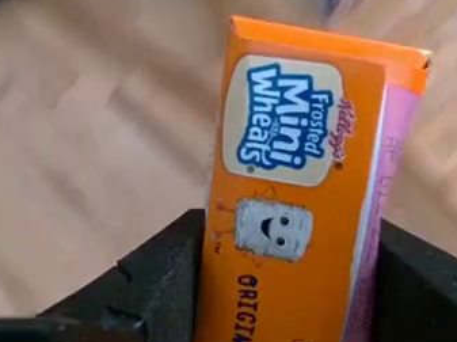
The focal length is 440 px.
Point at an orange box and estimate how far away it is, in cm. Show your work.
Location: (322, 88)
Edges: (210, 195), (377, 224)
Apparent size = √((377 - 210)² + (224 - 195)²) = 169 px
Physical size ≈ 3.2 cm
Depth = focal length · physical size / apparent size = 440 · 3.2 / 169 = 8.3 cm
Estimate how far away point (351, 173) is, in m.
0.08
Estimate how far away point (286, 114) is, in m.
0.08
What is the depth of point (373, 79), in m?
0.08
